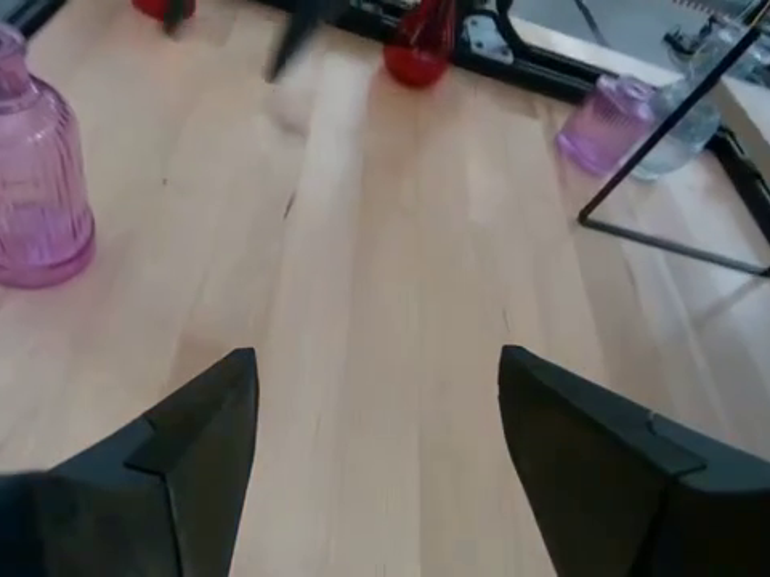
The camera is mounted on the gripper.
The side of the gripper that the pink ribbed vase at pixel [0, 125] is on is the left.
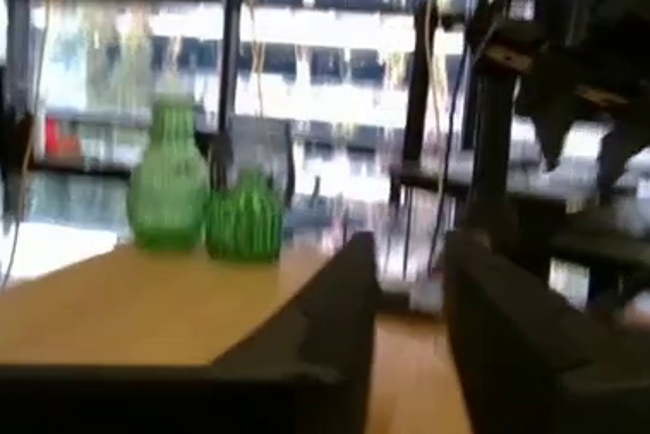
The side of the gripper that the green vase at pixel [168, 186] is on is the left.
